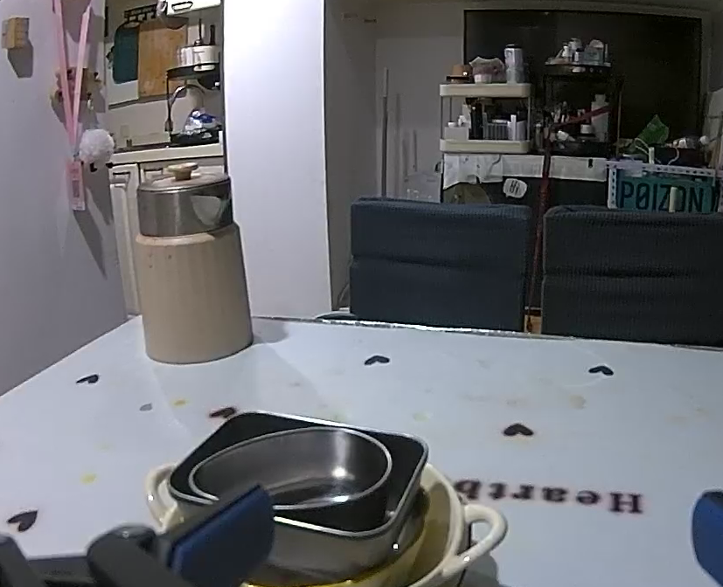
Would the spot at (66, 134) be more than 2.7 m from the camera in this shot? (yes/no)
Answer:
no
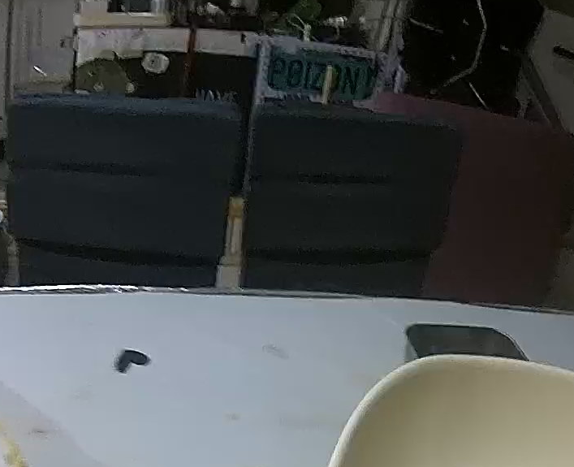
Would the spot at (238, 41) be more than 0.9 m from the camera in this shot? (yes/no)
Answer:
yes
